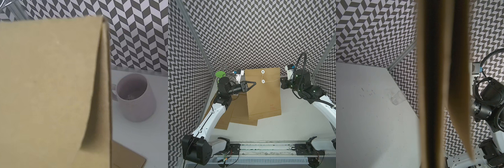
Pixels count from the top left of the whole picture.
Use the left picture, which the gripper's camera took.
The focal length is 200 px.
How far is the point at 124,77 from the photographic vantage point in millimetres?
534

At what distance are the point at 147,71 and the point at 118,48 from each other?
4.77 inches

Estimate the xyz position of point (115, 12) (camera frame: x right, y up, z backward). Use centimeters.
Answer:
(9.5, 18.7, -55.0)

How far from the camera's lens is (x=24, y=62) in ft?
0.329

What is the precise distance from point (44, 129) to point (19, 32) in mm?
44

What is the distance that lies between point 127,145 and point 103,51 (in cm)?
44.7

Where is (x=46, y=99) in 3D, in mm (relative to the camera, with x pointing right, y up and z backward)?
(-16, -7, -96)

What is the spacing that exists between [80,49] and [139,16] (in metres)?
0.477

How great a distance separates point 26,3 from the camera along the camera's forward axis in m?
0.768

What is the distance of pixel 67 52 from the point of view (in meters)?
0.088

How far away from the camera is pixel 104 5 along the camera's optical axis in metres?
0.556

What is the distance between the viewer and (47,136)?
10.0 cm

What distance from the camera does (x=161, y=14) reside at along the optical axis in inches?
18.29

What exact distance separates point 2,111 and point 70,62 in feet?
0.164

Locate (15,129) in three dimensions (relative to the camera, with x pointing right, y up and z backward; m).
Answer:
(-0.035, -0.023, -0.111)

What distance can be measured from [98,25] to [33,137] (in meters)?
0.063

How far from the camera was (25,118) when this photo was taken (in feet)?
0.345

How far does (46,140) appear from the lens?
0.101 metres
